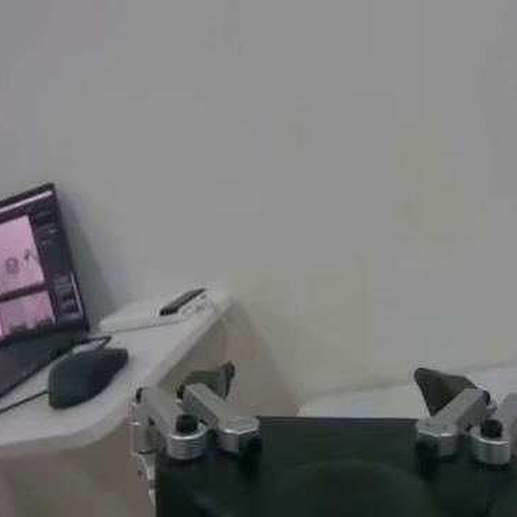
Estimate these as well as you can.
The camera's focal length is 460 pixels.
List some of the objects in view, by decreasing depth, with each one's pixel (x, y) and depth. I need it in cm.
- small black device: [176, 305]; 66.3 cm
- black computer mouse: [77, 378]; 48.6 cm

